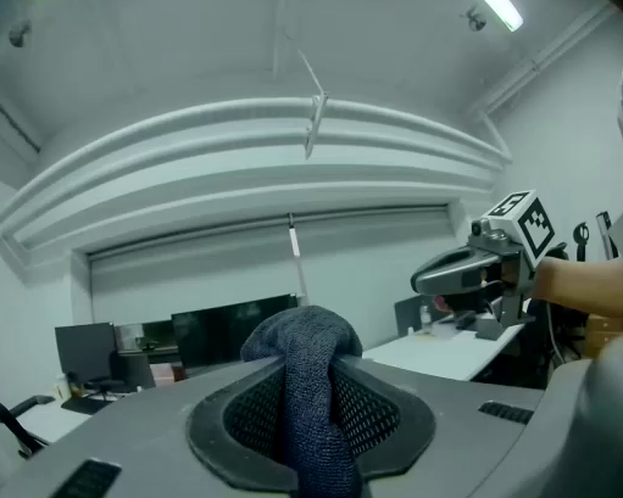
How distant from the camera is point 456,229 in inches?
69.88

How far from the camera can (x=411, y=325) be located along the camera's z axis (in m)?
1.133

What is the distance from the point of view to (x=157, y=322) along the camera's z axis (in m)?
1.035

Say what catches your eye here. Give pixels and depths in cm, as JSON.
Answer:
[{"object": "cloth", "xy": [311, 393], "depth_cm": 7.7}]

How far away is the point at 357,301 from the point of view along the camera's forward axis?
1.384m

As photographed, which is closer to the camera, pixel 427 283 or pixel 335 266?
pixel 427 283

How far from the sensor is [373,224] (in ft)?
5.204

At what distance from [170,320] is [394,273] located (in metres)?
1.827

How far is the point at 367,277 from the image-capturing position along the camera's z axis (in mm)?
1451

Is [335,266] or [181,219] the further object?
[335,266]

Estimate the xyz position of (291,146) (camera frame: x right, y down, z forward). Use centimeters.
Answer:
(-11.2, -62.6, 105.3)

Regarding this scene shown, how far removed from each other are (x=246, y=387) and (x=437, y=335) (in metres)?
1.319

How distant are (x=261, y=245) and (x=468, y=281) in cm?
128.8

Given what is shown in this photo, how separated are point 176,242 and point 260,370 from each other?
151.1 centimetres

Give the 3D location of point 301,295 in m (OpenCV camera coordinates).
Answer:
(-0.070, 0.338, 1.306)

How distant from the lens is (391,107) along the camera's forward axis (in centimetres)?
86.6

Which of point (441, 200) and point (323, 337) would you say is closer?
point (323, 337)

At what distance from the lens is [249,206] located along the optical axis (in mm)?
1165
